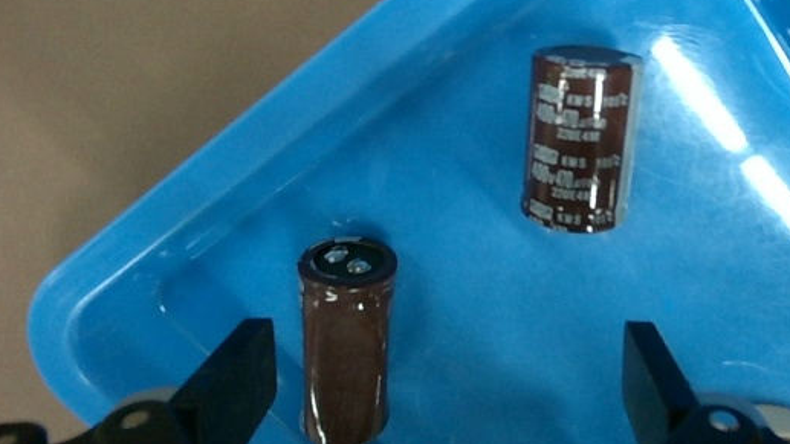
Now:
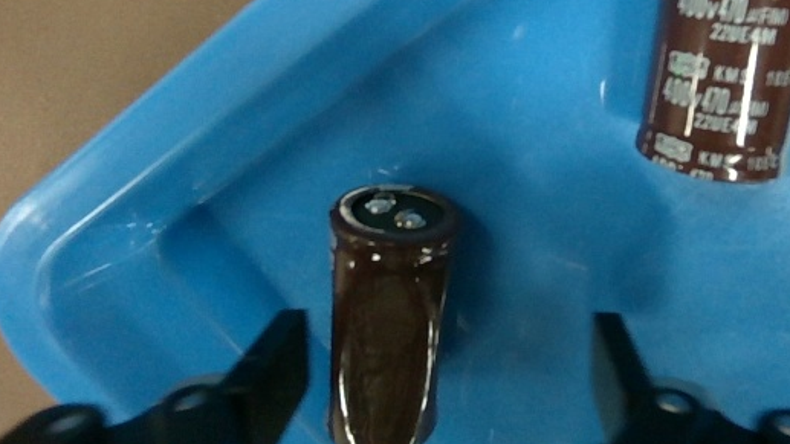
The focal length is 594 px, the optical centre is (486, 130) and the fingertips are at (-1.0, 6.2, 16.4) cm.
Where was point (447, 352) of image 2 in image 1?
[393, 363]
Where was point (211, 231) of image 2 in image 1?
[200, 278]
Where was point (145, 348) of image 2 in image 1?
[152, 374]
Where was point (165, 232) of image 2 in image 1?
[164, 283]
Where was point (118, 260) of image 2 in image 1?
[129, 307]
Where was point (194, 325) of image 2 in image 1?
[188, 353]
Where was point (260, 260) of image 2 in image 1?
[240, 298]
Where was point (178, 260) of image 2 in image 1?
[173, 303]
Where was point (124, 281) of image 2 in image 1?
[134, 323]
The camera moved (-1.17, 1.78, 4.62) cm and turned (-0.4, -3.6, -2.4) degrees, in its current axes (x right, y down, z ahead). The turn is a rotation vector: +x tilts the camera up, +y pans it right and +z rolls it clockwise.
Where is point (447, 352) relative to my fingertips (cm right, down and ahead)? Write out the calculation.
Match in image 1: (393, 363)
Lens distortion: small, but the parallax is too slight for a reliable depth
Depth by eye ~ 16.3 cm
Right of the camera = (x - centre x) * depth / focal length = (447 - 486) * 16.3 / 594 = -1.1 cm
Down from the camera = (y - centre y) * depth / focal length = (352 - 130) * 16.3 / 594 = 6.1 cm
From the fingertips = (right, down, depth) - fingertips = (-1.1, 6.1, 16.3) - (-1.0, 6.2, 16.4) = (-0.1, -0.1, -0.1) cm
Between the fingers? yes
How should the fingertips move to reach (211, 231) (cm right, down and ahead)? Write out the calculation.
Match in image 1: (200, 278)
Lens distortion: small
Without the rotation = (200, 278) rotated by (0.4, 3.6, 2.4) degrees = (239, 259)
Parallax in x = 239 - 211 = 28 px
Pixels from centre = 239 - 486 = -247 px
Depth = (focal length * move right - pixels from centre * move ahead) / parallax = (594 * (-1.17) - (-247) * 4.62) / 28 = (-694.98 - (-1141.14)) / 28 = 446.16 / 28 = 15.9 cm
Right of the camera = (x - centre x) * depth / focal length = (211 - 486) * 15.9 / 594 = -7.4 cm
Down from the camera = (y - centre y) * depth / focal length = (231 - 130) * 15.9 / 594 = 2.7 cm
From the fingertips = (right, down, depth) - fingertips = (-7.4, 2.7, 15.9) - (-1.0, 6.2, 16.4) = (-6.4, -3.5, -0.5) cm
Between the fingers? no
